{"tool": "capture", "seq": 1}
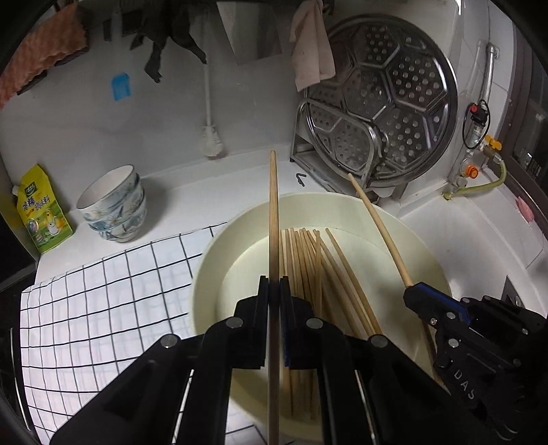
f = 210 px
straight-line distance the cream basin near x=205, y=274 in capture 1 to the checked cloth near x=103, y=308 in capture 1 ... 0.19 m.
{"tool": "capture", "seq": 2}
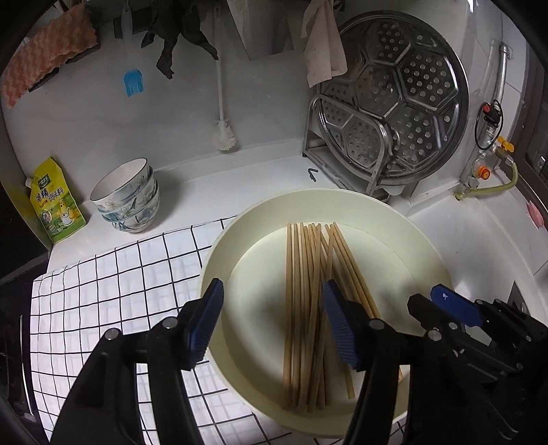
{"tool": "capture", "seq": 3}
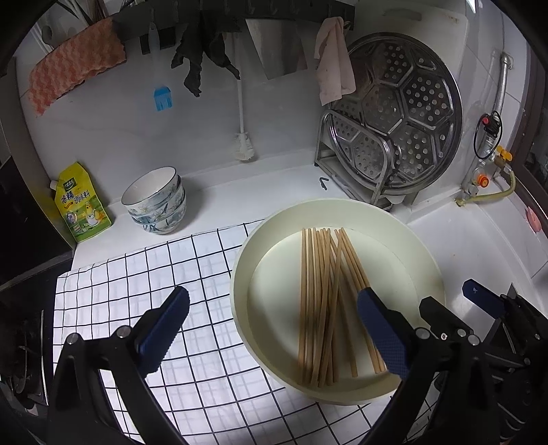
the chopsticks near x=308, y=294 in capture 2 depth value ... 0.23 m.
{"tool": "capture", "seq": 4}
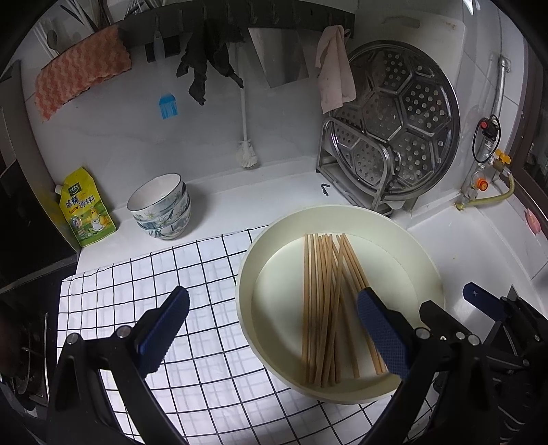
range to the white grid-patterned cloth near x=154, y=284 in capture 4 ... 0.31 m.
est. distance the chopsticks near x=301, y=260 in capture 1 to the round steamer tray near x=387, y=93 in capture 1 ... 0.28 m.
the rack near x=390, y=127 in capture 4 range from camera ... 0.29 m.
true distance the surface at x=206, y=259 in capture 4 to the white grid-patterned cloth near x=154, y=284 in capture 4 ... 0.11 m.
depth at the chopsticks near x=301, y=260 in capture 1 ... 0.26 m.
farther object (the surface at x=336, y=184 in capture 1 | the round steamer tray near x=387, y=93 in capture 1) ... The surface at x=336, y=184 in capture 1.
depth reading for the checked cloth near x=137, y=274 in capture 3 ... 0.30 m.
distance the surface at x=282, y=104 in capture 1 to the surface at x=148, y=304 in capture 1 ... 0.44 m.
